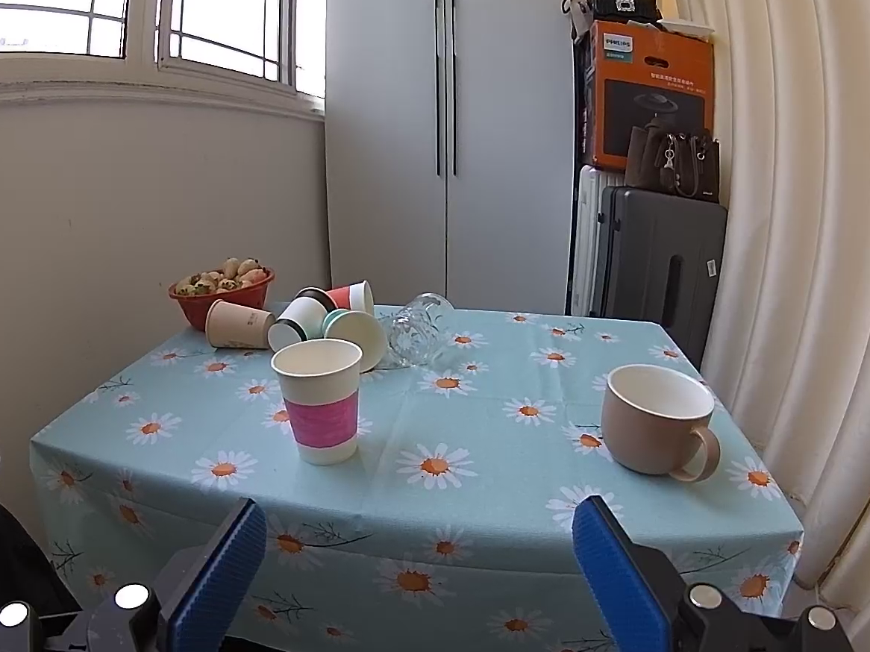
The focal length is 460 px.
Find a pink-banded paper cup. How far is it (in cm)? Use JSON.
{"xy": [315, 427], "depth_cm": 36.7}
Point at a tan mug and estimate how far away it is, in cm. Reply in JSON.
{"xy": [655, 420], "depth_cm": 32.0}
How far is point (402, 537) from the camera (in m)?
0.328
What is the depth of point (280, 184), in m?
1.484
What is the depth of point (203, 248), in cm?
111.9
